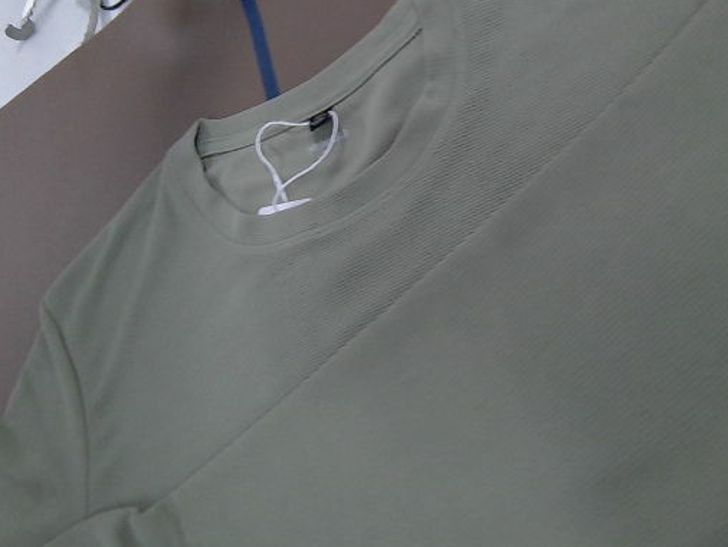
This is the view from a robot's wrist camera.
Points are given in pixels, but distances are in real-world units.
distance from the point at <41, 333> to the point at <230, 111> is roughly 214 mm
The distance between the lens and the point at <131, 100> is 480 mm.
The depth at the point at <41, 333> is 488 mm.
The point at <131, 100> and the point at <376, 350> are 273 mm apart.
The point at <230, 111> has a depth from the camera of 429 mm.
Taking depth into account, the point at <392, 107> and the point at <334, 254> are 87 mm apart.
Along the camera's viewing axis, the point at <376, 350> is 343 mm out.
The estimated depth of the point at <347, 491> from the camera is 338 mm.
